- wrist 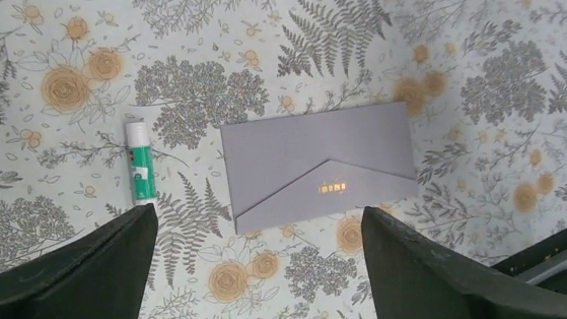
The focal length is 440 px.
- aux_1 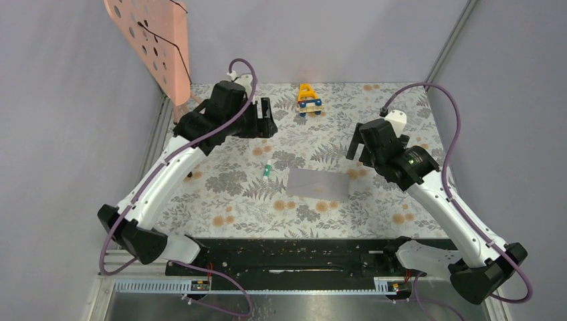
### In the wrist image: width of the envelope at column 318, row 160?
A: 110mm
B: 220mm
A

